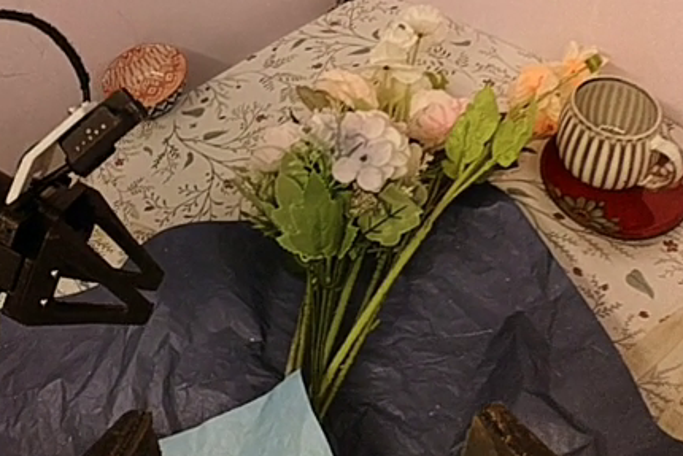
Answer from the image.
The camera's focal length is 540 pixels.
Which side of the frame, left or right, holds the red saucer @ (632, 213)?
right
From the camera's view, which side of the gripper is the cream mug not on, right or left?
left
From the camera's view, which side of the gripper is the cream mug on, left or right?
right
